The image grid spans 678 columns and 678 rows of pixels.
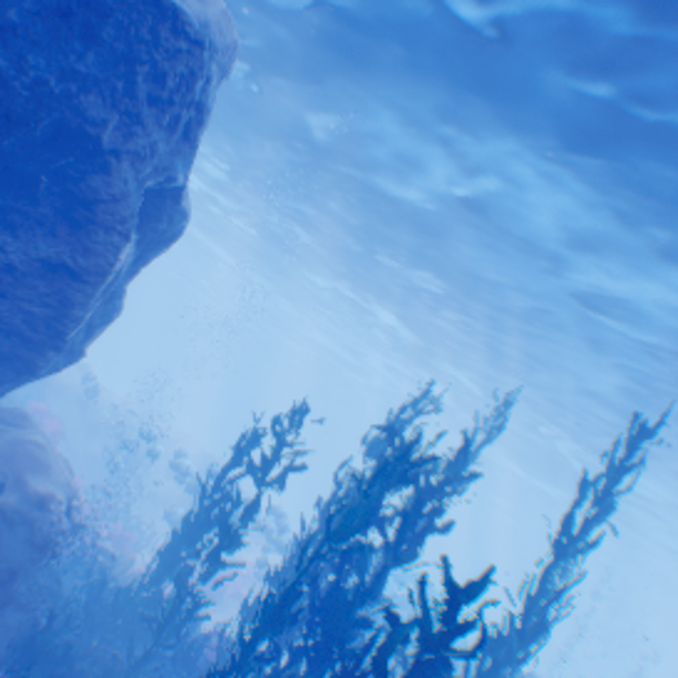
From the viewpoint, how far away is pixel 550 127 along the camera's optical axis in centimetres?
1461

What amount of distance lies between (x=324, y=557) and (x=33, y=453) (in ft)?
14.6

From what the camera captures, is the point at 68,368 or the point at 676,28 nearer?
the point at 676,28

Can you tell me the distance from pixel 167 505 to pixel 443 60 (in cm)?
1393

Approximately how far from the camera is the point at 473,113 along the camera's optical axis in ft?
51.5

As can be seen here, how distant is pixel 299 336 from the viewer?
62803mm

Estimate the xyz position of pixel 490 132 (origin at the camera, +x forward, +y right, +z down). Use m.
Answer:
(16.01, 2.84, -4.08)

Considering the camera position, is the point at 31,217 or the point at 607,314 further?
the point at 607,314

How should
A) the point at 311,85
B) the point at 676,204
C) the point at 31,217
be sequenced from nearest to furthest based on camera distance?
the point at 31,217, the point at 676,204, the point at 311,85

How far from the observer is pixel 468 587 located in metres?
8.10

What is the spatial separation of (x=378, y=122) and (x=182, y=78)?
9.04 m

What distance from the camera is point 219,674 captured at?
31.5 ft

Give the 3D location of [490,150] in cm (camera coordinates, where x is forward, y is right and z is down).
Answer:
(1666, 295, -388)

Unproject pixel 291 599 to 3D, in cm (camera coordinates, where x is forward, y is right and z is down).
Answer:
(963, -64, 310)

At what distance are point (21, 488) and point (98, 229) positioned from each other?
12.2ft

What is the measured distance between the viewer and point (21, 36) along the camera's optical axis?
850 cm

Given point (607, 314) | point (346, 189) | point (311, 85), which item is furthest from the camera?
point (346, 189)

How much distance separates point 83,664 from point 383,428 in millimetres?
5677

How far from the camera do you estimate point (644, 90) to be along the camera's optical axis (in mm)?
12252

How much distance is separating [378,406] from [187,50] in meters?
62.0

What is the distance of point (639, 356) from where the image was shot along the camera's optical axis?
22.1 meters

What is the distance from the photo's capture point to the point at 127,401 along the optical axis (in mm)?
33501

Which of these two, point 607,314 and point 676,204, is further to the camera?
point 607,314
